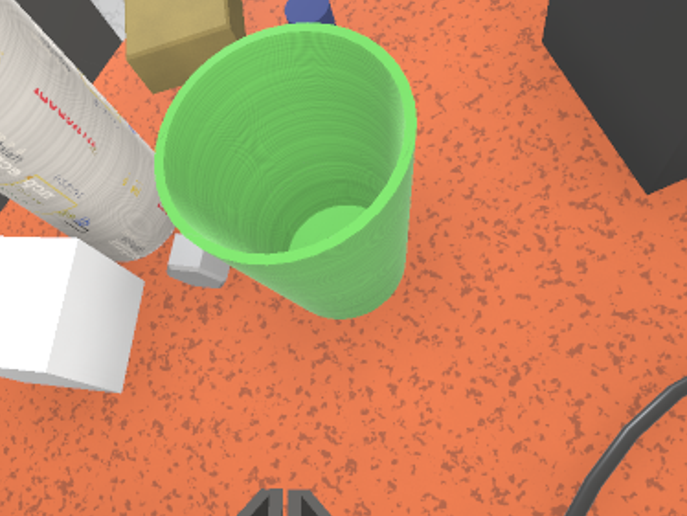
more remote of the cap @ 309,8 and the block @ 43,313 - The cap
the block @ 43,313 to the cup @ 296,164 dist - 11 cm
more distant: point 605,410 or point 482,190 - Point 482,190
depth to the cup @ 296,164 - 23 cm
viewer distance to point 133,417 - 24 cm
